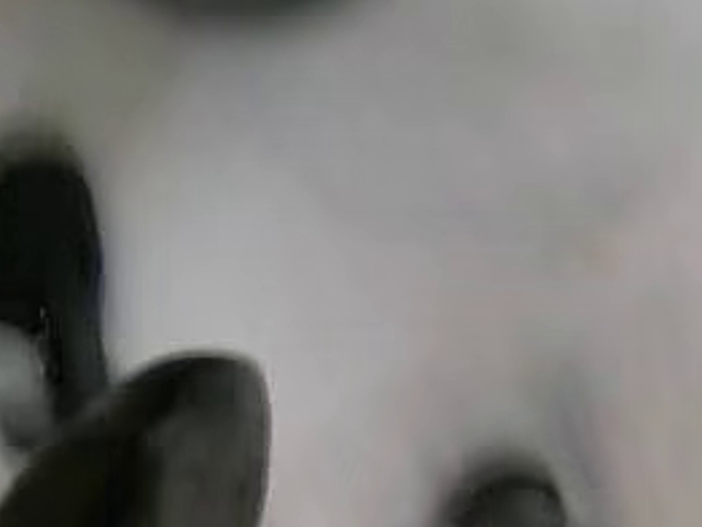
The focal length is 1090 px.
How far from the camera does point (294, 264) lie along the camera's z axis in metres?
0.64

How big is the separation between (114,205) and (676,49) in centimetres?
33.8

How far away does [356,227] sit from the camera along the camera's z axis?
0.64 m

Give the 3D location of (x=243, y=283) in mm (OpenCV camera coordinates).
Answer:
(-62, 12, 647)

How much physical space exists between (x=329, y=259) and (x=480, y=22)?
16.1cm

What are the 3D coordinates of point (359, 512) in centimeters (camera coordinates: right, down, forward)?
(0.5, 14.7, 64.1)

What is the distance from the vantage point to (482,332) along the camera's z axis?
628 mm

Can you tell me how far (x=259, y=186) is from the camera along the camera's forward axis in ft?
2.11

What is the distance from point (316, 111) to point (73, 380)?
204mm

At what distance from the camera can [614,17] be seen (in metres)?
0.61

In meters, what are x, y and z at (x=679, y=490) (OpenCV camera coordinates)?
(0.191, 0.132, 0.616)

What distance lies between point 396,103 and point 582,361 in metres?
0.18

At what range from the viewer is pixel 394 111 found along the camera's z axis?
631 mm

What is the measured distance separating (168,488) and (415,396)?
1.848 ft

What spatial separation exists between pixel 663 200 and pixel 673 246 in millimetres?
27

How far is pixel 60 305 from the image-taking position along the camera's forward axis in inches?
24.59

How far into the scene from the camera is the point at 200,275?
65.1cm

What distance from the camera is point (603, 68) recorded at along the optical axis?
0.61 m
